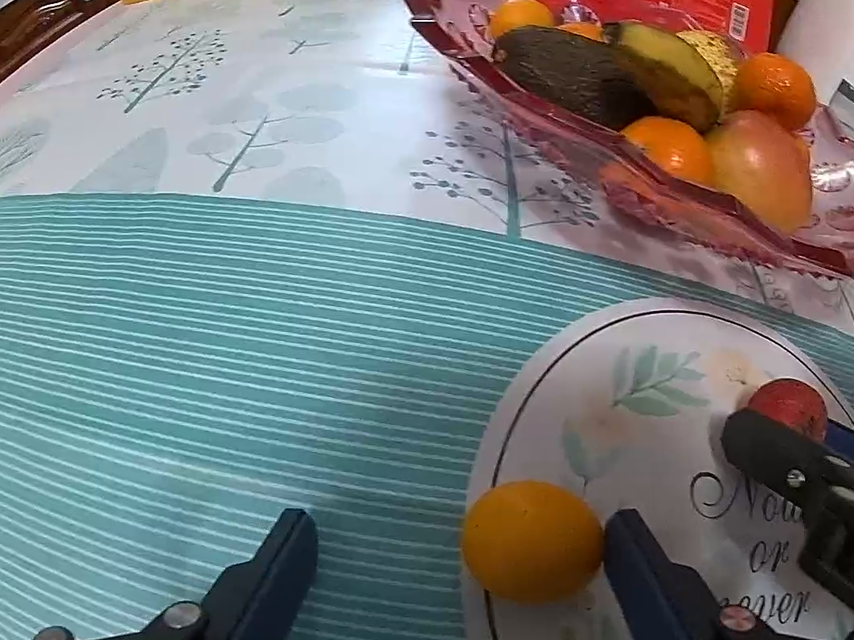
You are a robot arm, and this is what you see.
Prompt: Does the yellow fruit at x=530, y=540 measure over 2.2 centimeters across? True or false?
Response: true

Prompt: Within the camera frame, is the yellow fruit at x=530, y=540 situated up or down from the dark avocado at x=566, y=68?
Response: down

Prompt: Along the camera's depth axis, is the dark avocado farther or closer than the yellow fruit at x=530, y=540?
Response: farther

